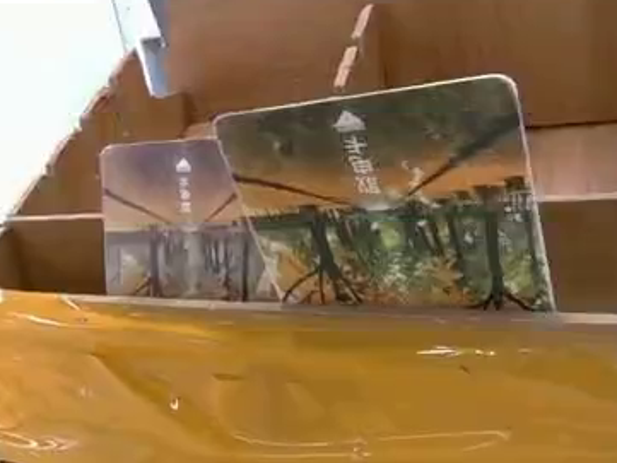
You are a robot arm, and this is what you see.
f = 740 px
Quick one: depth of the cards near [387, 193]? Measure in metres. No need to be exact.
0.13 metres

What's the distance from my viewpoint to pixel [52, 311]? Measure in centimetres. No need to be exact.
18 centimetres

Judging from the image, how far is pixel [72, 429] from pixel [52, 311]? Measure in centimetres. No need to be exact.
4 centimetres

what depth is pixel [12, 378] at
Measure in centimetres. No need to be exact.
19 centimetres

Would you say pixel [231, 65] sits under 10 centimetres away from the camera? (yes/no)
No

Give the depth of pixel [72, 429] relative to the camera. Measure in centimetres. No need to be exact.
19 centimetres

